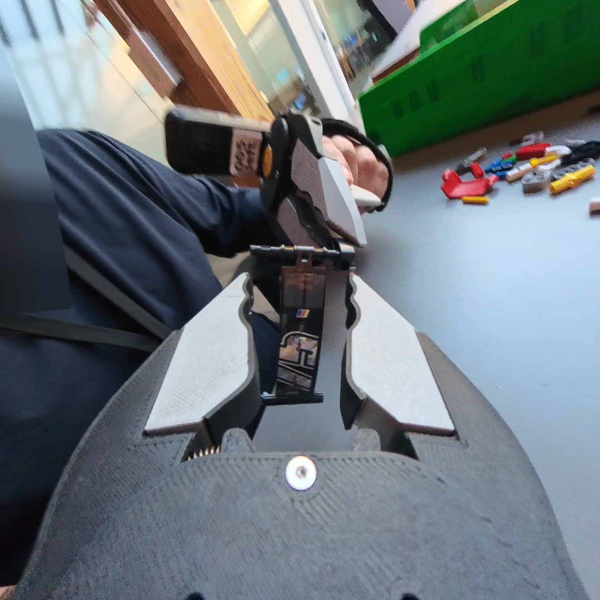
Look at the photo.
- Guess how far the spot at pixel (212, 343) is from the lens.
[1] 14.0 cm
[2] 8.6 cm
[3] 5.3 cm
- [2]
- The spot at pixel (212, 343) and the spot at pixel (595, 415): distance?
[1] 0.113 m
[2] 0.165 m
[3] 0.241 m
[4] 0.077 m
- [2]
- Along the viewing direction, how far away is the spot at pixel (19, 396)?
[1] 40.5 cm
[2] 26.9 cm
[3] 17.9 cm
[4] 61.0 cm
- [3]
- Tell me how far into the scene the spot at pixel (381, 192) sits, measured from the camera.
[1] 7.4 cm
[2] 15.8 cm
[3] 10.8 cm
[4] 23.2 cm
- [4]
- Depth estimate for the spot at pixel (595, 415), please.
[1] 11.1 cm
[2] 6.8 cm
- [1]
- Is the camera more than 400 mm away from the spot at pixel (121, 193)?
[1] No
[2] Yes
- [1]
